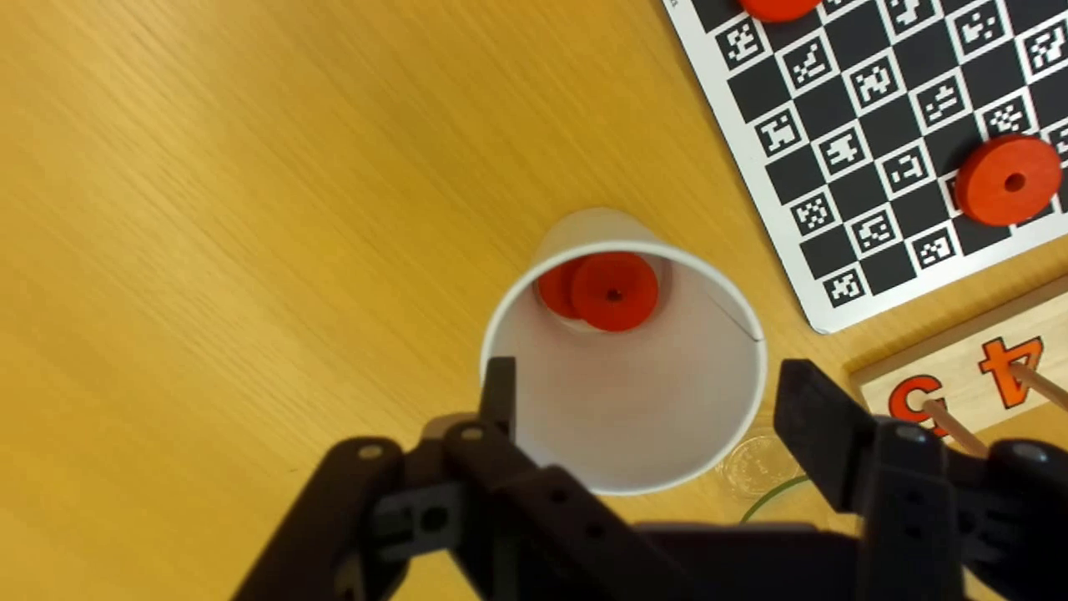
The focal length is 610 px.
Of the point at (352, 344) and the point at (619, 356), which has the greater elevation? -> The point at (619, 356)
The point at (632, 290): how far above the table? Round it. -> Approx. 4 cm
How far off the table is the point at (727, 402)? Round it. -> Approx. 10 cm
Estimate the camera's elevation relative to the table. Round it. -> Approx. 28 cm
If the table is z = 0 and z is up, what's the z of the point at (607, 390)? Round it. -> Approx. 6 cm
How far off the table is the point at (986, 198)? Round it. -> Approx. 2 cm
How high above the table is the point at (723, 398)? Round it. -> Approx. 10 cm
